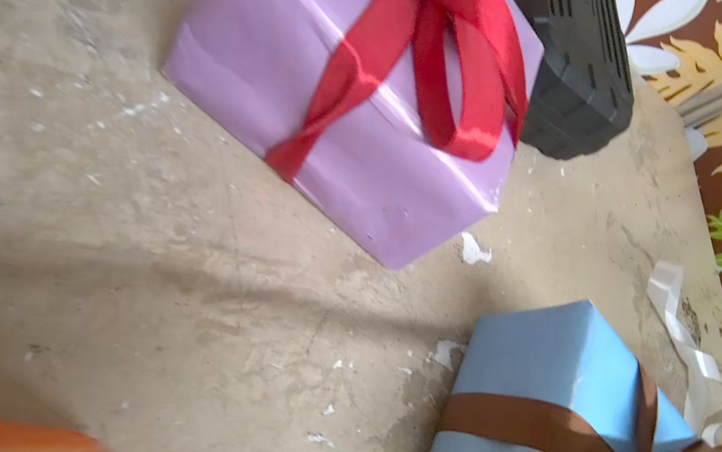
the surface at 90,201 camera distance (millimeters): 172
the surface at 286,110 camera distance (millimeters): 188
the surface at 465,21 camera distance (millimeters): 170
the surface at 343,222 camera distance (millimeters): 220
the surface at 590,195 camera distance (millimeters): 418
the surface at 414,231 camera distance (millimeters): 206
